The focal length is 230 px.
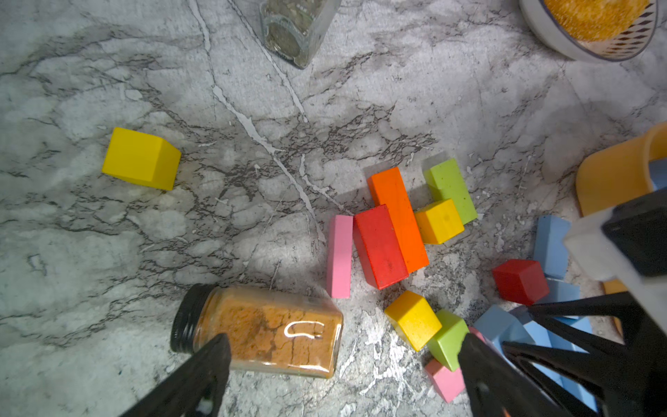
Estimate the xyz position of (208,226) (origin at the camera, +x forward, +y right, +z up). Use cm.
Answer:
(18.4, -10.4, -1.0)

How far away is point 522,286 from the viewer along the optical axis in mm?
204

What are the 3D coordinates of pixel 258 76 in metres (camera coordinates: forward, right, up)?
(0.203, -0.072, 0.111)

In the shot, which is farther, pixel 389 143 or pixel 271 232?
pixel 389 143

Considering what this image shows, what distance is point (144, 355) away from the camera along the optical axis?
16.7 cm

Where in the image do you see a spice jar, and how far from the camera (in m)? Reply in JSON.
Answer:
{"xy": [266, 332], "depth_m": 0.150}

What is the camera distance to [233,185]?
0.626 ft

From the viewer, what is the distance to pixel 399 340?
21.0 centimetres

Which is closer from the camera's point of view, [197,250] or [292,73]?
[197,250]

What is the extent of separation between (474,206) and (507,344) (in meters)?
0.11

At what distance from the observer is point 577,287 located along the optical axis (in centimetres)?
22.2

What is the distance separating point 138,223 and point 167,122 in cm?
7.6

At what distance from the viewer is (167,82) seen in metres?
0.19

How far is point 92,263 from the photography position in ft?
0.54

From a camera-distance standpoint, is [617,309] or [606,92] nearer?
[617,309]

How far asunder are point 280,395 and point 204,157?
0.617 feet

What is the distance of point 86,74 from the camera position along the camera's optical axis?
0.17m

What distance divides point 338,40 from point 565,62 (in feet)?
0.94
